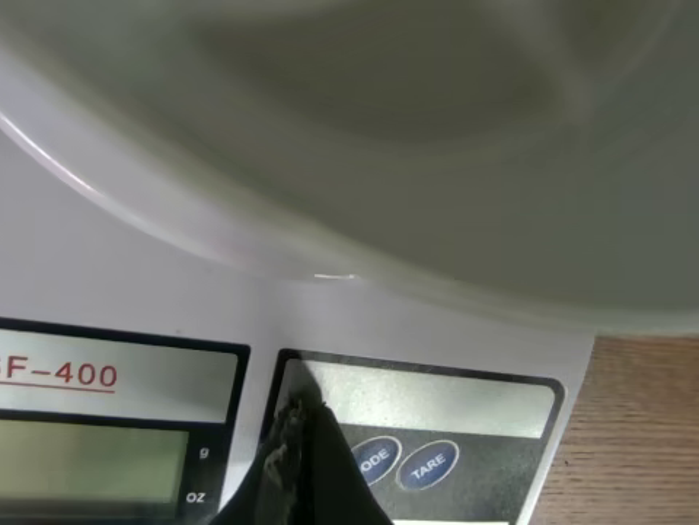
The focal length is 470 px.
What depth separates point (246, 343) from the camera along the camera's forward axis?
3.48 inches

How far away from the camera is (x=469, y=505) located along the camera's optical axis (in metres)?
0.114

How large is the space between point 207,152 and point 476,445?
87 millimetres

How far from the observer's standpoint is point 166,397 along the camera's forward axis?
0.087 metres

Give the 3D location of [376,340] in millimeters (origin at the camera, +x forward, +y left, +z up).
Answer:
(96, -5, -16)

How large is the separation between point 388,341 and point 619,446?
3.97 inches

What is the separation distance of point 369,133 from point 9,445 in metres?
0.086

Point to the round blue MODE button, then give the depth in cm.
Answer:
(376,460), 10.4 cm

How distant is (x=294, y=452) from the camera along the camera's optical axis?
7.2 centimetres

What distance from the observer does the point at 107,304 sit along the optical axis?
0.080m

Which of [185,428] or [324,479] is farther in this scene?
[185,428]

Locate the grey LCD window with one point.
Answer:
[31, 455]

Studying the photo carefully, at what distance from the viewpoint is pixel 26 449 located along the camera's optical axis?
0.082 meters

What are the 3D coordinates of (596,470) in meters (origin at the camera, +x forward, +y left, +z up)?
(0.149, -0.075, -0.064)

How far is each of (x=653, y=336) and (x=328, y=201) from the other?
4.73 inches

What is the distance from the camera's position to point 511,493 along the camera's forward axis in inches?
4.61

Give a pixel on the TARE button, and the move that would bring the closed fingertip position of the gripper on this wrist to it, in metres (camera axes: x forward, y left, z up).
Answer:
[430,467], offset (0.013, -0.026, -0.013)

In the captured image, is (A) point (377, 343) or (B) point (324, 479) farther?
(A) point (377, 343)

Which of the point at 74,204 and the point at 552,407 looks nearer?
the point at 74,204

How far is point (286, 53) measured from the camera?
0.082m
